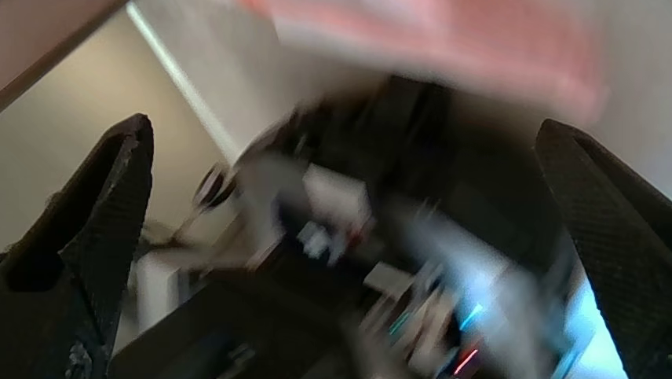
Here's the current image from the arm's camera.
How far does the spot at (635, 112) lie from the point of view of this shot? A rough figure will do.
62 cm.
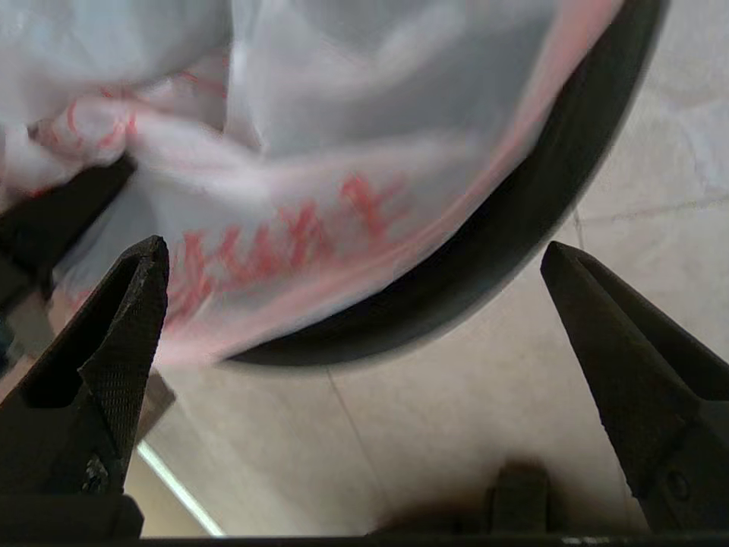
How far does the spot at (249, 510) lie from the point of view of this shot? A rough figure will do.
85 cm.
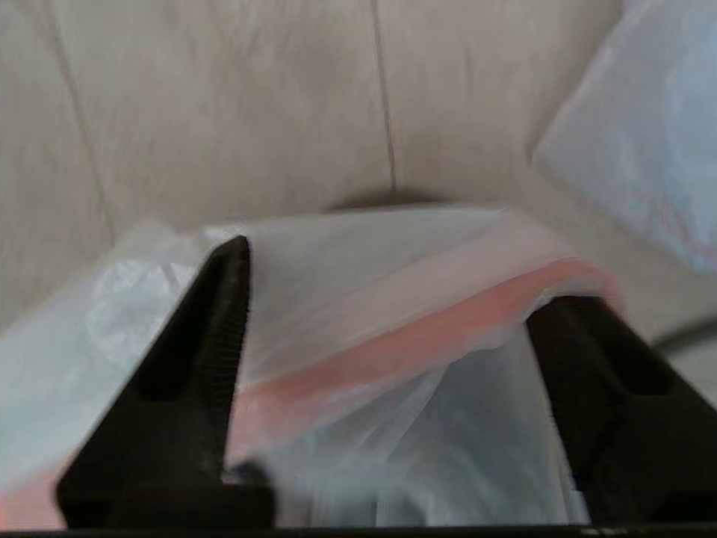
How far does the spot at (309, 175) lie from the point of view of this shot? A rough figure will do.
44 cm.
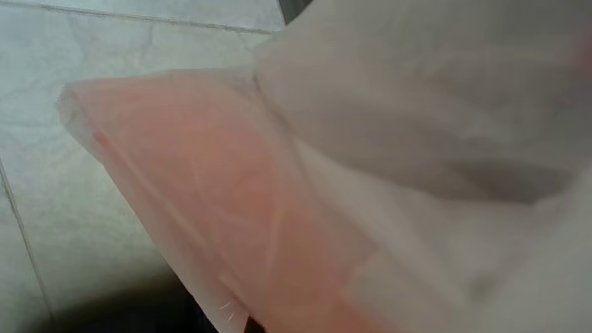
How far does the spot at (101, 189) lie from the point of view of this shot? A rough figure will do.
40 cm.
